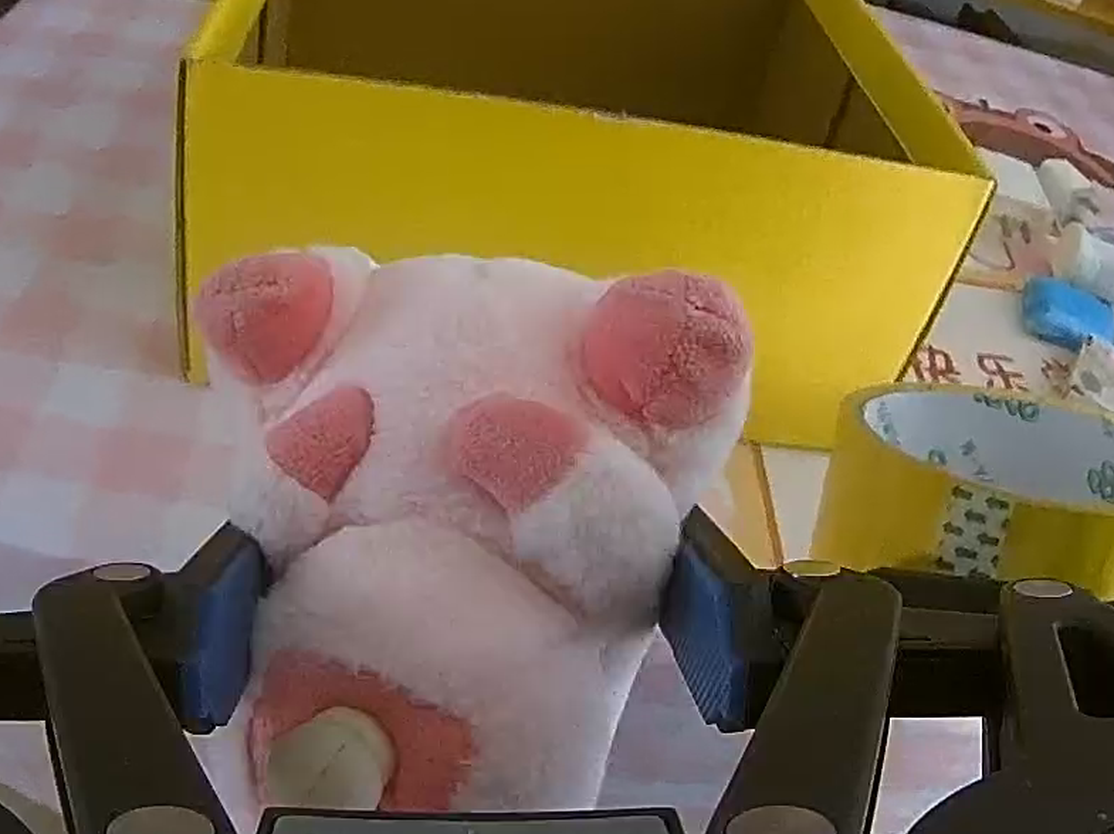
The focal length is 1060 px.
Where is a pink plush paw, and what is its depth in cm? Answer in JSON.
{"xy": [471, 464], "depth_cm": 12.3}
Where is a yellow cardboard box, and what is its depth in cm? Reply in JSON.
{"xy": [571, 210], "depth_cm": 29.8}
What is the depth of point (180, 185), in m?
0.294
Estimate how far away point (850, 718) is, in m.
0.072
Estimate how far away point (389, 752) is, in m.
0.112
